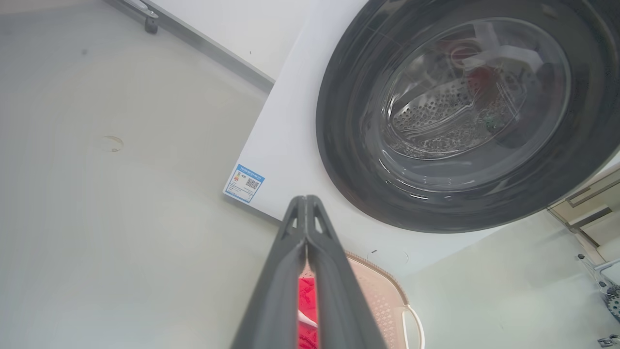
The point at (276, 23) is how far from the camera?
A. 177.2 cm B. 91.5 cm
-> B.
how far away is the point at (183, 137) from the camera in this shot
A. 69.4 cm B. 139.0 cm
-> A.
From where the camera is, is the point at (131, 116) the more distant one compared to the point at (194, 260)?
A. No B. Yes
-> B.
